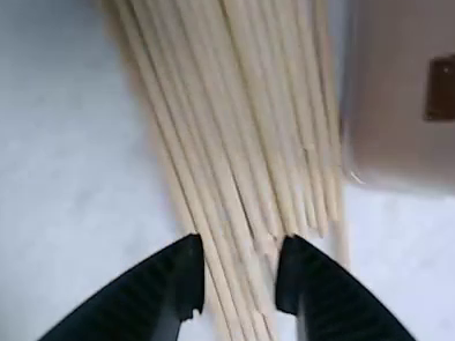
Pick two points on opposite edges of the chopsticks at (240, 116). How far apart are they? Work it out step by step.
Real size ≈ 8.4 cm
Edge pixels: (154, 148), (333, 83)
Apparent size = sqrt((333 - 154)^2 + (148 - 83)^2) = 190 px
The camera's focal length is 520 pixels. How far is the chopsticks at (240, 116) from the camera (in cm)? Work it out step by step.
Distance from the camera = focal length * real size / apparent size = 520 * 8.4 / 190 = 23.0 cm
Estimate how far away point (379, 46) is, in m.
0.20
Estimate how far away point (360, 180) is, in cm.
22.9
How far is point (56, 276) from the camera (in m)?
0.21
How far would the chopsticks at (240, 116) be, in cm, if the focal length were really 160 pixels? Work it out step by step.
Distance from the camera = focal length * real size / apparent size = 160 * 8.4 / 190 = 7.1 cm
